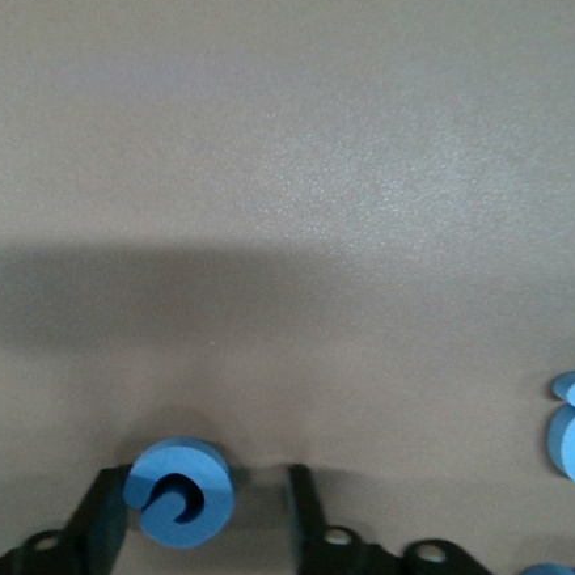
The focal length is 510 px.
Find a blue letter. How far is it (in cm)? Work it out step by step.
Position in the image: (180, 493)
Opposite edges: (155, 445), (209, 539)
Size in the image = √((209 − 155)² + (539 − 445)²) = 108 px
True size ≈ 3.1 cm
Depth = focal length × true size ÷ size in the image = 510 × 3.1 ÷ 108 = 14.6 cm
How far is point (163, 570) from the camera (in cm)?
15.7
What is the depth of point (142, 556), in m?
0.16
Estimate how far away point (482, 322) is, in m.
0.14
